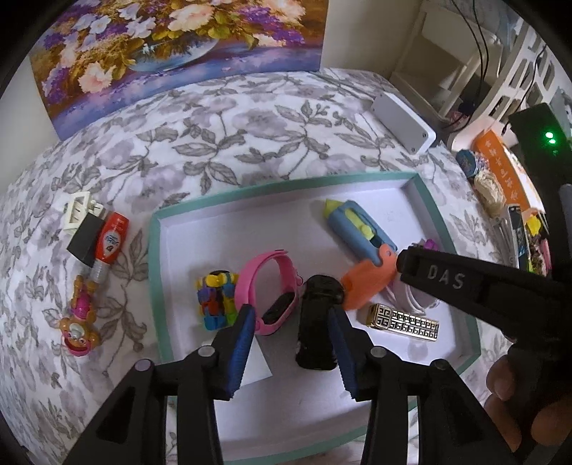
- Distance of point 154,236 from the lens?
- Measured from the camera, point 154,236 is 0.16 m away.
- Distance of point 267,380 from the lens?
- Measured from the camera, point 267,380 is 0.16 m away.
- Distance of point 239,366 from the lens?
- Measured from the camera, point 239,366 is 0.08 m away.
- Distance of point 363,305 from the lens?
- Measured from the camera, point 363,305 is 0.19 m away.
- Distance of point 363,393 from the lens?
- Measured from the camera, point 363,393 is 0.06 m away.
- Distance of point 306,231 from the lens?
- Measured from the camera, point 306,231 is 0.21 m away.
